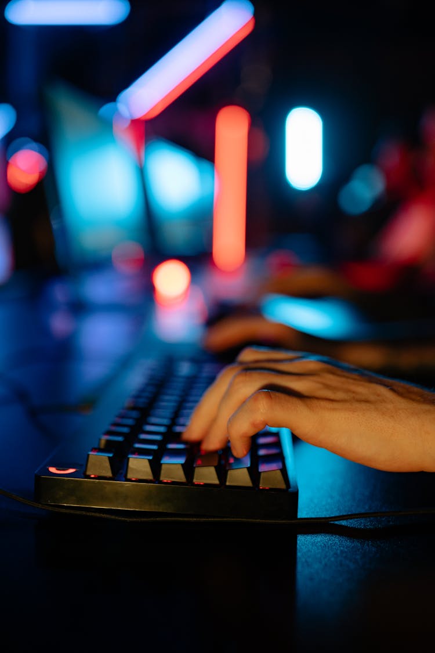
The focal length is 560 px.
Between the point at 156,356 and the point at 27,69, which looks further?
the point at 27,69

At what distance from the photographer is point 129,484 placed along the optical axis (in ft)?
1.14

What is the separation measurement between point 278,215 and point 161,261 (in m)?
4.20

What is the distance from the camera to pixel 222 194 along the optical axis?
7.71ft

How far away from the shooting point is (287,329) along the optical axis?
0.79 metres

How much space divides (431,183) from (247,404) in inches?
124

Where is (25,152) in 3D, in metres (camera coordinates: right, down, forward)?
(-0.47, -0.42, 1.37)

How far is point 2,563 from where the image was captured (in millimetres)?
302

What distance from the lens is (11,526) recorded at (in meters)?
0.34

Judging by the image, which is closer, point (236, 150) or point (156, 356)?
point (156, 356)

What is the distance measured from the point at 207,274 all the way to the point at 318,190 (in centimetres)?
436

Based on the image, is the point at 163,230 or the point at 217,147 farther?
the point at 217,147

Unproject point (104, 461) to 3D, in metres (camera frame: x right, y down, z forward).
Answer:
(-0.07, 0.09, 0.35)

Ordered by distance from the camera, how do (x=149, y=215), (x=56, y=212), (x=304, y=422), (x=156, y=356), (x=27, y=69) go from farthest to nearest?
(x=27, y=69)
(x=149, y=215)
(x=56, y=212)
(x=156, y=356)
(x=304, y=422)

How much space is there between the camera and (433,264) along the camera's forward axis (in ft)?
7.88

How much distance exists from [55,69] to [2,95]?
1.11ft

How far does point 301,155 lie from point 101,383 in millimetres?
5356

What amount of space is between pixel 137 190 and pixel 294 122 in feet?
14.7

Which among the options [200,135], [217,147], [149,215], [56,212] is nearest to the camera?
[56,212]

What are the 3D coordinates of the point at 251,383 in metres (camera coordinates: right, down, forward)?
(0.03, 0.04, 0.42)

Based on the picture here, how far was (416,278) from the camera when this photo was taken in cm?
195

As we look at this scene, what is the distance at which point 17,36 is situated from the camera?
2768 mm

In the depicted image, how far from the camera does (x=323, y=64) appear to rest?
516cm
